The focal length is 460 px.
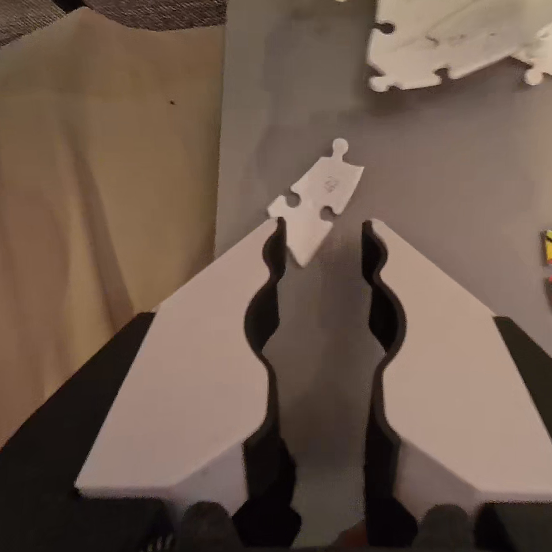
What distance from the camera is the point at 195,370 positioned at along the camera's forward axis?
8.3 centimetres

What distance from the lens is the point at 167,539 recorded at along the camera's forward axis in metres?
0.07

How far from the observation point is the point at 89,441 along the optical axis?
7.3 centimetres

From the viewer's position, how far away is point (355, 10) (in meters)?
0.17

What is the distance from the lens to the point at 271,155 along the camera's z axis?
174mm

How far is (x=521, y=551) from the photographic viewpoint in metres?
0.05

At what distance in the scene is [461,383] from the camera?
7.6 cm

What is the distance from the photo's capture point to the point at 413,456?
67mm
